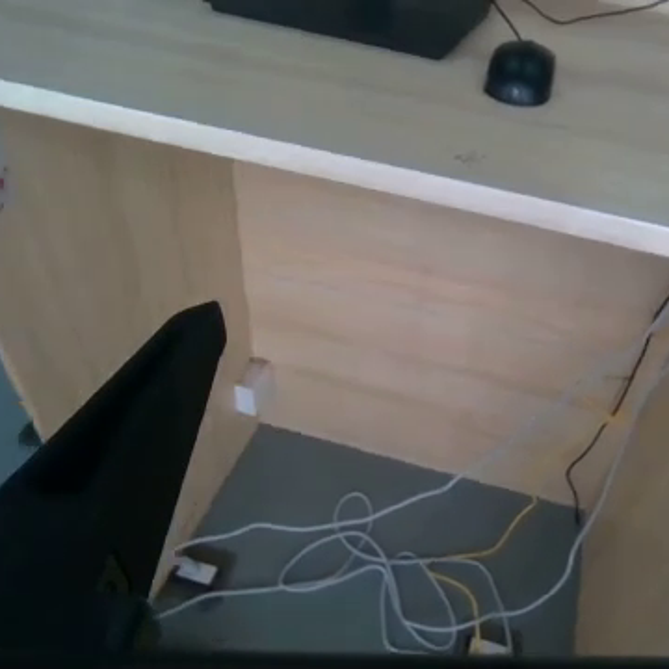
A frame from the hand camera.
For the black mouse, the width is 5 cm.
